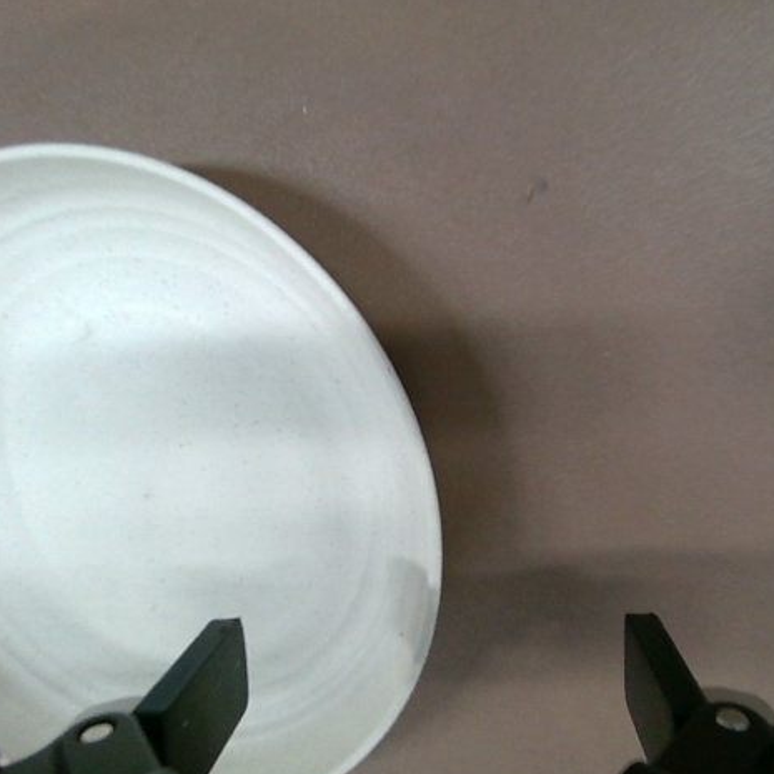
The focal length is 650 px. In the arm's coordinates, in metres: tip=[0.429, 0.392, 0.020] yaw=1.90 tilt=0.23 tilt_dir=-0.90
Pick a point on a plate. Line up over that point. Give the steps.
Plate: pixel (157, 443)
Going straight down, the gripper lands at: (436, 628)
Gap right in the picture: about -0.092 m
Gap up in the picture: about 0.040 m
Picture right, in the arm's axes = (cos(yaw), sin(yaw)) = (cos(1.90), sin(1.90)) = (-0.323, 0.946)
Picture up, in the arm's axes = (-sin(yaw), cos(yaw)) = (-0.946, -0.323)
Move = gap right * picture right + gap up * picture up = -0.092 * (-0.323, 0.946) + 0.040 * (-0.946, -0.323) = (-0.008, -0.100) m
Goal = tip + move = (0.429, 0.392) + (-0.008, -0.100) = (0.421, 0.292) m
Length of the move = sqrt((-0.008)^2 + (-0.100)^2) = 0.100 m
Lined up to begin with (within 0.02 m)? 0.100 >= 0.02, so no
